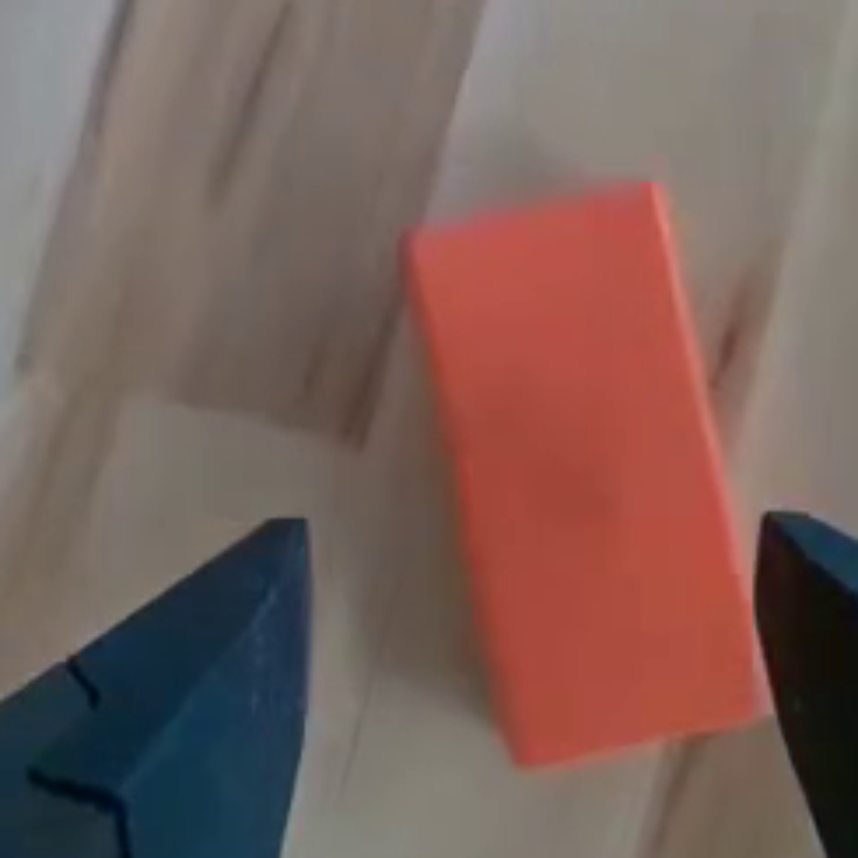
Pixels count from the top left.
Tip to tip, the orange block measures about 6.0 cm.
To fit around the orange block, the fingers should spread 2.9 cm.
